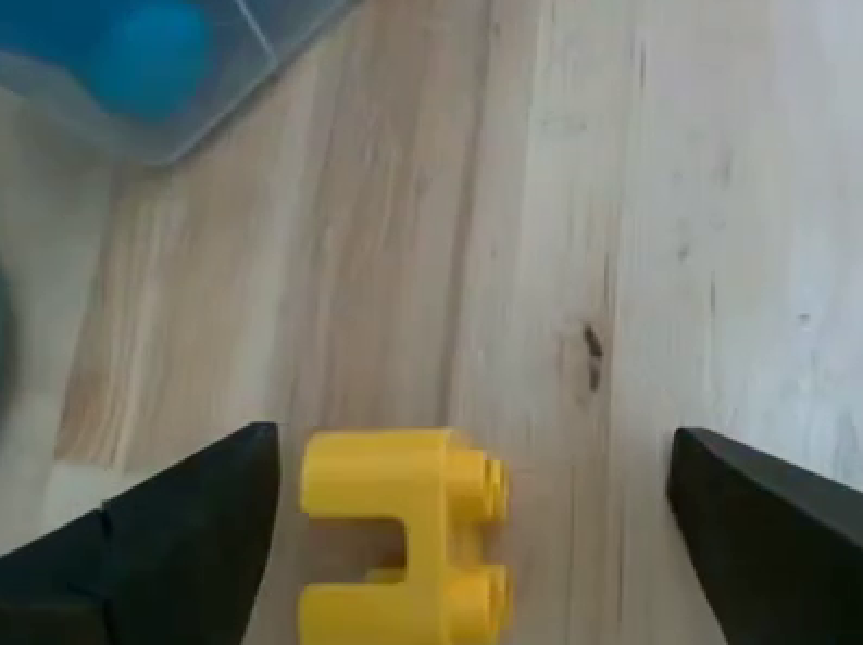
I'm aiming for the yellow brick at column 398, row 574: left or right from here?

Left.

